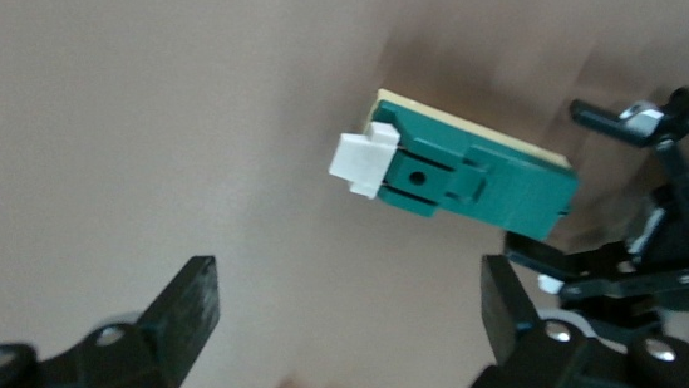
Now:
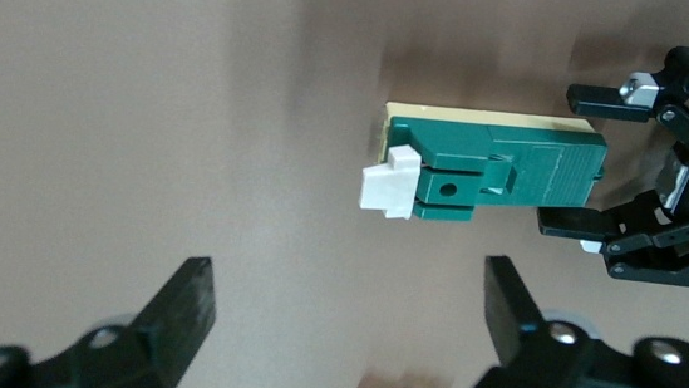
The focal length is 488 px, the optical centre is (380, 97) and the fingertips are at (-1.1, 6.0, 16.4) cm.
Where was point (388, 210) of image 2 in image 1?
[354, 183]
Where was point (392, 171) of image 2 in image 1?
[368, 142]
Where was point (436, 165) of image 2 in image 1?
[411, 149]
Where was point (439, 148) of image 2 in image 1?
[419, 133]
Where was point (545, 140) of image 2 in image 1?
[521, 159]
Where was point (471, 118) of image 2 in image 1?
[454, 122]
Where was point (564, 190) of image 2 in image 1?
[529, 217]
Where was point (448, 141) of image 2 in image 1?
[428, 131]
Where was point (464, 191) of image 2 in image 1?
[433, 184]
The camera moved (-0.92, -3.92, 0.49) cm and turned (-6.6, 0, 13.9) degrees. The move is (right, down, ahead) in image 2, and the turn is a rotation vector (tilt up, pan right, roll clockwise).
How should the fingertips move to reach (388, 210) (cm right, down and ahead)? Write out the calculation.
Match in image 1: (354, 183)
Lens distortion: small
Without the rotation = (354, 183) rotated by (6.6, 0, -13.9) degrees = (369, 130)
Shift in y = 130 − 210 = -80 px
Pixels from centre = 130 − 97 = 33 px
Depth = (focal length × move down − pixels from centre × move ahead) / shift = (488 × (-3.92) − 33 × 0.49) / (-80) = (-1912.96 − 16.17) / (-80) = -1929.13 / (-80) = 24.1 cm
Right of the camera = (x − centre x) × depth / focal length = (388 − 380) × 24.1 / 488 = 0.4 cm
Down from the camera = (y − centre y) × depth / focal length = (210 − 97) × 24.1 / 488 = 5.6 cm
From the fingertips = (right, down, depth) − fingertips = (0.4, 5.6, 24.1) − (-1.1, 6.0, 16.4) = (1.5, -0.4, 7.7) cm
Between the fingers? no
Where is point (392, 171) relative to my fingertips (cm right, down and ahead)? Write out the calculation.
Match in image 1: (368, 142)
Lens distortion: small
Without the rotation = (368, 142) rotated by (6.6, 0, -13.9) degrees = (372, 88)
Shift in y = 88 − 171 = -83 px
Pixels from centre = 88 − 97 = -9 px
Depth = (focal length × move down − pixels from centre × move ahead) / shift = (488 × (-3.92) − (-9) × 0.49) / (-83) = (-1912.96 − (-4.41)) / (-83) = -1908.55 / (-83) = 23.0 cm
Right of the camera = (x − centre x) × depth / focal length = (392 − 380) × 23.0 / 488 = 0.6 cm
Down from the camera = (y − centre y) × depth / focal length = (171 − 97) × 23.0 / 488 = 3.5 cm
From the fingertips = (right, down, depth) − fingertips = (0.6, 3.5, 23.0) − (-1.1, 6.0, 16.4) = (1.7, -2.5, 6.6) cm
Between the fingers? no
